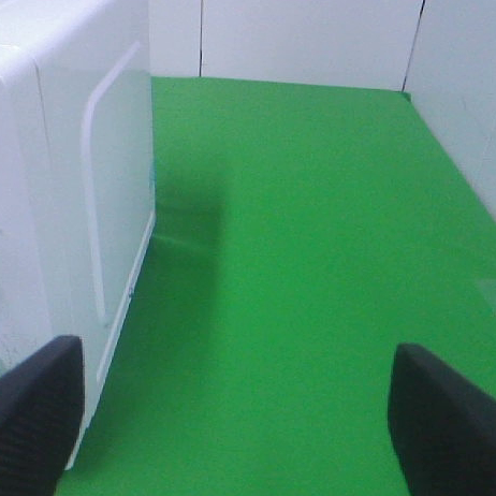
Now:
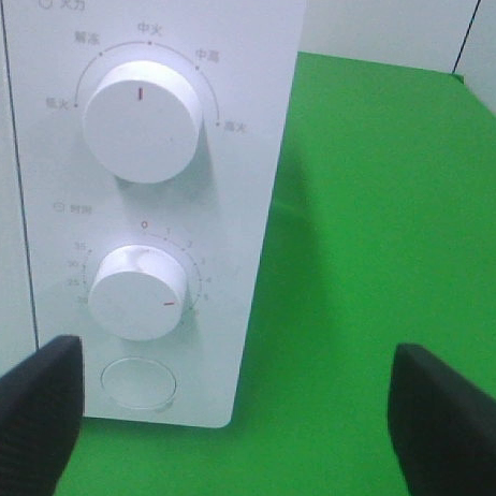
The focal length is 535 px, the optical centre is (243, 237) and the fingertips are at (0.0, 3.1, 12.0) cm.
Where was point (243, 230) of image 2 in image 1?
[29, 309]
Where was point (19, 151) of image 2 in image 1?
out of view
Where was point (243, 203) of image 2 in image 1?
[21, 288]
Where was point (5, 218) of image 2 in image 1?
out of view
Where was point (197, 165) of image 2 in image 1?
out of view
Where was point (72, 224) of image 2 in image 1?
out of view
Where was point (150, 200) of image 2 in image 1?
out of view
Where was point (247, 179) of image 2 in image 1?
[18, 270]
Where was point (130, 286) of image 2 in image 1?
out of view
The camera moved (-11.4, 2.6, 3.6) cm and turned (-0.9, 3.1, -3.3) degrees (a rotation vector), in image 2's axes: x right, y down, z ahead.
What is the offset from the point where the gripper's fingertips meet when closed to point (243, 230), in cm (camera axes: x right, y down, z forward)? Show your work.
In image 1: (29, 309)
Lens distortion: small
Without the rotation = (29, 309) rotated by (0.9, -3.1, 3.3) degrees = (-9, 289)
Shift in x = -9 - 243 = -252 px
Pixels from centre = -9 - 243 = -252 px
Depth = (focal length * move right - pixels from centre * move ahead) / shift = (535 * (-11.4) - (-252) * 3.6) / (-252) = (-6099 - (-907.2)) / (-252) = -5191.8 / (-252) = 20.6 cm
Right of the camera = (x - centre x) * depth / focal length = (243 - 243) * 20.6 / 535 = 0.0 cm
Down from the camera = (y - centre y) * depth / focal length = (230 - 237) * 20.6 / 535 = -0.3 cm
From the fingertips = (right, down, depth) - fingertips = (0.0, -0.3, 20.6) - (0.0, 3.1, 12.0) = (0.0, -3.4, 8.6) cm
Is that point where the fingertips would close? no
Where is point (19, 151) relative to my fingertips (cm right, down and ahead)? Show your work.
In image 1: out of view, so can't triangulate
Depth ~ 19.3 cm
Right of the camera = (x - centre x) * depth / focal length = (19 - 243) * 19.3 / 535 = -8.1 cm
Down from the camera = (y - centre y) * depth / focal length = (151 - 237) * 19.3 / 535 = -3.1 cm
From the fingertips = (right, down, depth) - fingertips = (-8.1, -3.1, 19.3) - (0.0, 3.1, 12.0) = (-8.1, -6.2, 7.3) cm
Is that point where the fingertips would close? no
